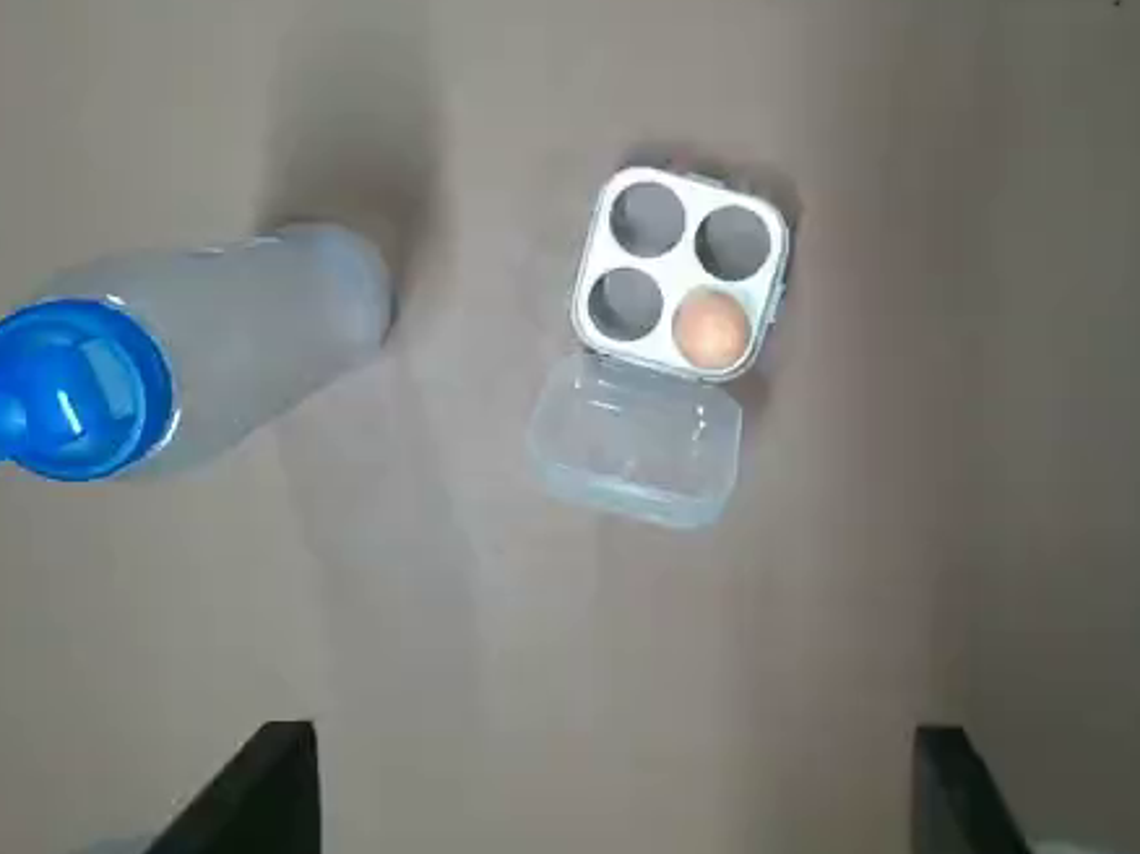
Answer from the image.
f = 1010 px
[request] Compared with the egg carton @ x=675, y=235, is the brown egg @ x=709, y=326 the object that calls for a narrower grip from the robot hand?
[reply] Yes.
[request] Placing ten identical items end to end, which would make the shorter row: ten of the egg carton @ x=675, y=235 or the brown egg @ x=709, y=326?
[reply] The brown egg.
